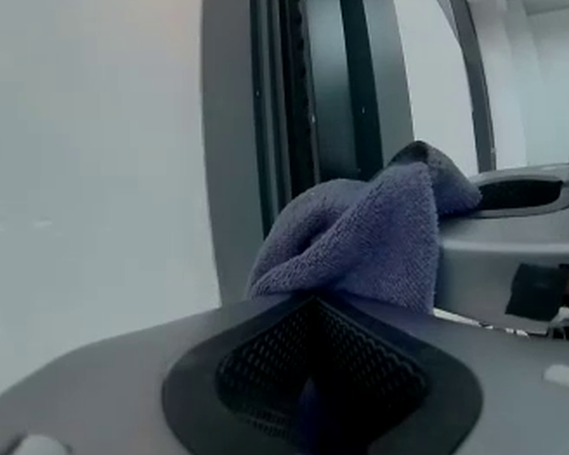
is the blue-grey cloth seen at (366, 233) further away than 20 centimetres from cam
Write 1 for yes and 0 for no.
0
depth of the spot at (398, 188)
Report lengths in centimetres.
I'd estimate 8.3 centimetres.
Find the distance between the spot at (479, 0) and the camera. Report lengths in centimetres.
Around 143.3 centimetres.
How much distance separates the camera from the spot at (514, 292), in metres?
Looks like 0.058 metres.
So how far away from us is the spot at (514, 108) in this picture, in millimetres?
The camera is 1684 millimetres from the spot at (514, 108).
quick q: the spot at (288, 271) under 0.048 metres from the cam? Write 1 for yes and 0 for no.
0
